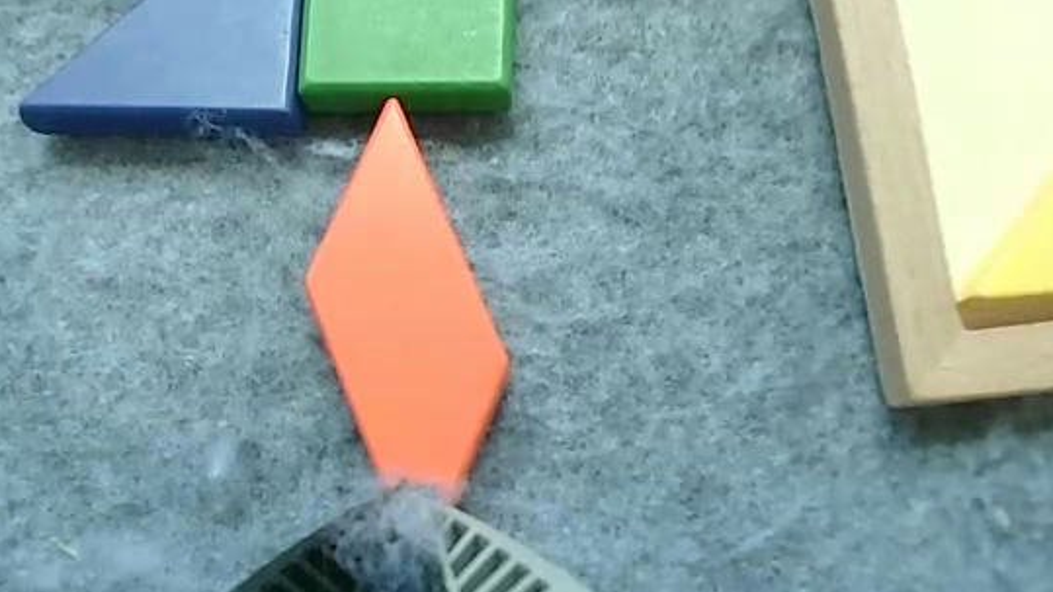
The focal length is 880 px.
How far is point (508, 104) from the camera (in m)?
0.142
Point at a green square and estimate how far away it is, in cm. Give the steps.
Position in the image: (411, 2)
Edges: (303, 8), (514, 8)
Size in the image = 514 - 303 = 211 px
Physical size ~ 3.4 cm
Depth = focal length * physical size / size in the image = 880 * 3.4 / 211 = 14.2 cm
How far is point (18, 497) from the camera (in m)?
0.141
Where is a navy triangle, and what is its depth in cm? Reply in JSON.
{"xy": [206, 53], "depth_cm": 14.4}
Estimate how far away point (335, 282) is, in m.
0.135
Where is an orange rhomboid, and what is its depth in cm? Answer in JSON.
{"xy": [407, 325], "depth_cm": 13.3}
